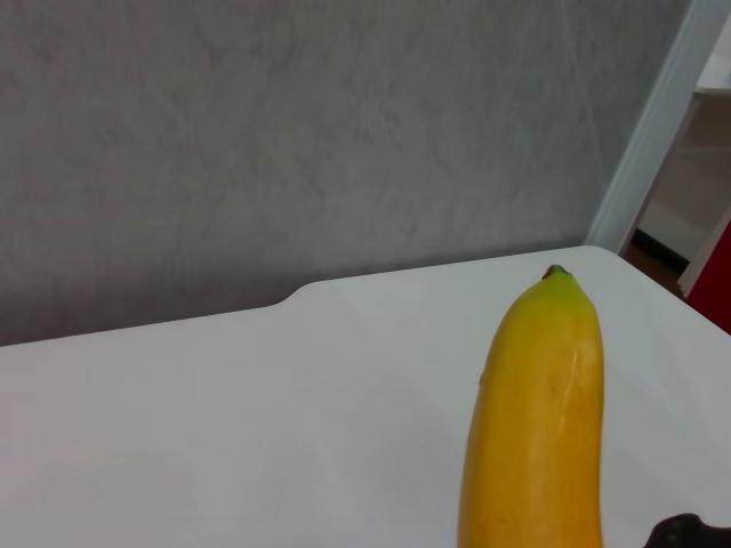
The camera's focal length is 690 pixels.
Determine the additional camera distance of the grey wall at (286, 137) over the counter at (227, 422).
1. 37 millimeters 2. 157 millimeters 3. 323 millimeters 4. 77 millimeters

4

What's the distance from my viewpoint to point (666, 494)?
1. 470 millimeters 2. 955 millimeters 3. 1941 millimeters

1

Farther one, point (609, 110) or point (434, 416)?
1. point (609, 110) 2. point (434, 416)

1

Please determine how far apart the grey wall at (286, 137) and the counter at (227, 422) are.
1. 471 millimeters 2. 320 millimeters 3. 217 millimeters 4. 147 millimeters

3

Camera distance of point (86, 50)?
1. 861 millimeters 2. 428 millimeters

2

